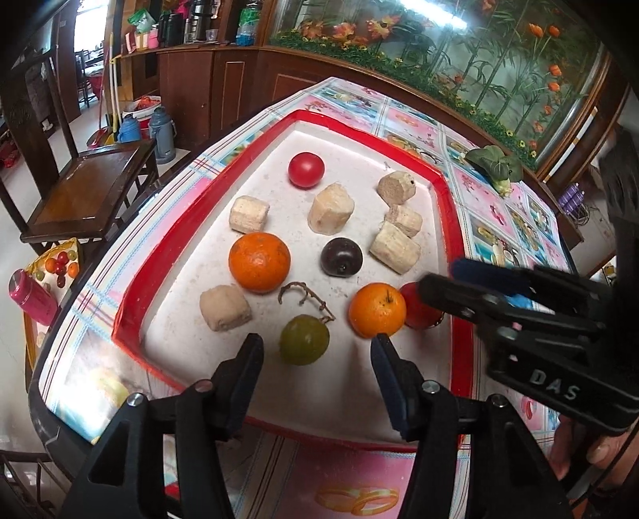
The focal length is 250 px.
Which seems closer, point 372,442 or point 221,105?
point 372,442

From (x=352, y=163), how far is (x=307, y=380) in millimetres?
227

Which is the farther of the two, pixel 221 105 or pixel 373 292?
pixel 221 105

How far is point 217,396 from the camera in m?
0.069

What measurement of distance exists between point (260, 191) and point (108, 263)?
13.2cm

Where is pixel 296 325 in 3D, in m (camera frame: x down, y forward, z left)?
(0.025, 0.120, 0.009)

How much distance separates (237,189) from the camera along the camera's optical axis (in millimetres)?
184

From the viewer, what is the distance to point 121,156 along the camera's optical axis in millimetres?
521

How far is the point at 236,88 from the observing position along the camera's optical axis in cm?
100.7

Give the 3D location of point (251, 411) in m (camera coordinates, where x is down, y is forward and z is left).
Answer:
(0.071, 0.110, 0.034)

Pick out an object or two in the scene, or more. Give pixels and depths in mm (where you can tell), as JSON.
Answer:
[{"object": "pink bottle", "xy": [32, 298]}, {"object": "leafy vegetable", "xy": [495, 164], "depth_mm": 360}, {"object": "dry twig", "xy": [304, 294], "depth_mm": 154}, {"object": "green fruit", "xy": [304, 339], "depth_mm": 117}, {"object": "wooden chair", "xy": [88, 188]}, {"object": "dark plum", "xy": [342, 256], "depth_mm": 151}]

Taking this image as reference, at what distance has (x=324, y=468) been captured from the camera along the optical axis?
0.103m

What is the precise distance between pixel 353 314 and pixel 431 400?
0.251 feet

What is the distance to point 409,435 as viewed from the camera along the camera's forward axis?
6.1 centimetres

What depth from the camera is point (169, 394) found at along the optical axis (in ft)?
0.342

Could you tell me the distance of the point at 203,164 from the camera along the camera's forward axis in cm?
18.2

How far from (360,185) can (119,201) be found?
58.7cm

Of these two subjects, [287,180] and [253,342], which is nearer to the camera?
[253,342]
